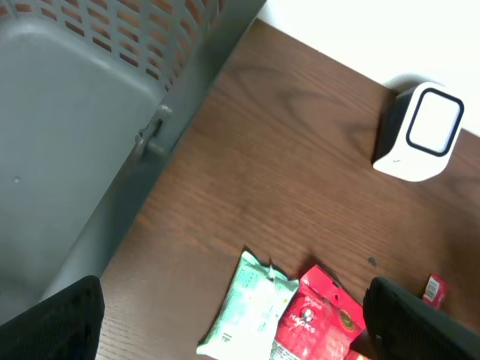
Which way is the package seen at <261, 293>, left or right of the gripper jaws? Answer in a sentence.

Horizontally, the package seen at <261, 293> is offset from the gripper to the right.

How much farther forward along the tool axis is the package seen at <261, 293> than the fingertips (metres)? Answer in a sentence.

Along the gripper's pointing direction, the package seen at <261, 293> lies ahead of the fingertips by 0.226 m.

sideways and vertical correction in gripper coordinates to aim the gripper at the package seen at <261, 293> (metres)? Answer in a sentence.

The in-plane displacement from the gripper axis to the package seen at <261, 293> amounts to 0.037 m right and 0.227 m down.

